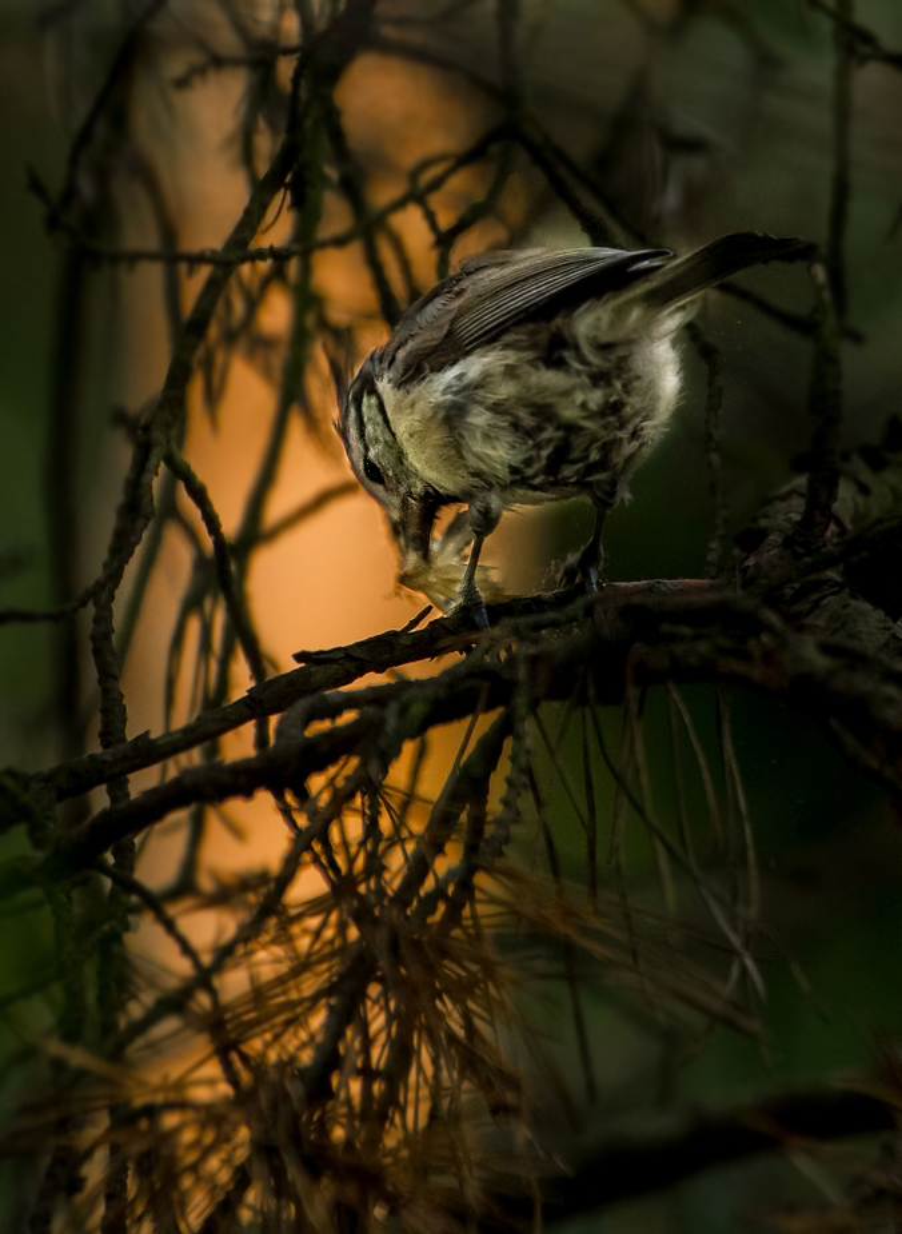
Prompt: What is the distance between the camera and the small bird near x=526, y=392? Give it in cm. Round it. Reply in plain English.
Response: About 32 cm.

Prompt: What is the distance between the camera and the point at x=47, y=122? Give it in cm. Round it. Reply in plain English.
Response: About 38 cm.

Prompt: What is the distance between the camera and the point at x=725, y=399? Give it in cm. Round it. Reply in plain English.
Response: About 32 cm.

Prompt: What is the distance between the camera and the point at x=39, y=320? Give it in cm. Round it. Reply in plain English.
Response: About 37 cm.

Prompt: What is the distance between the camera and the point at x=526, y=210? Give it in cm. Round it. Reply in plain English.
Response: About 34 cm.

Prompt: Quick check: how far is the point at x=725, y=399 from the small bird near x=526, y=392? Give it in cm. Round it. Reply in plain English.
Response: About 4 cm apart.

